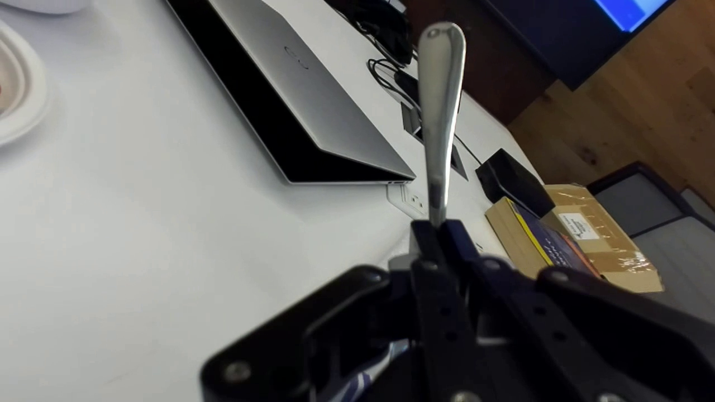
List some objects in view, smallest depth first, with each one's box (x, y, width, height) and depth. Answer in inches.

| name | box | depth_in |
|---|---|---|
| white bowl | [0, 21, 50, 124] | 8.5 |
| silver laptop | [166, 0, 249, 184] | 13.5 |
| brown cardboard box | [486, 198, 114, 81] | 24.4 |
| black box | [476, 149, 79, 69] | 32.1 |
| brown cardboard box | [541, 185, 123, 108] | 35.7 |
| black cable | [367, 59, 115, 107] | 36.8 |
| gray chair | [588, 162, 127, 161] | 52.5 |
| black monitor | [482, 0, 192, 89] | 63.3 |

